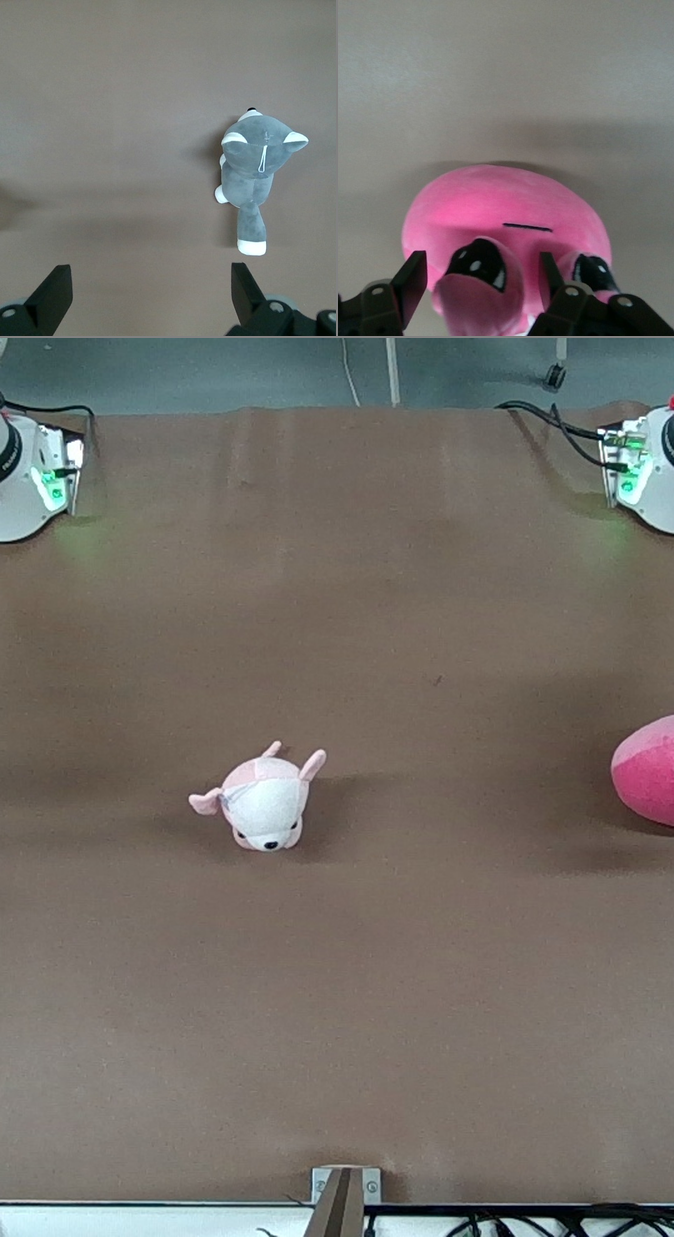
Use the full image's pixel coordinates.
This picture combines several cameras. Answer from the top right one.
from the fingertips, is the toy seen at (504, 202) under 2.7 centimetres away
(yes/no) No
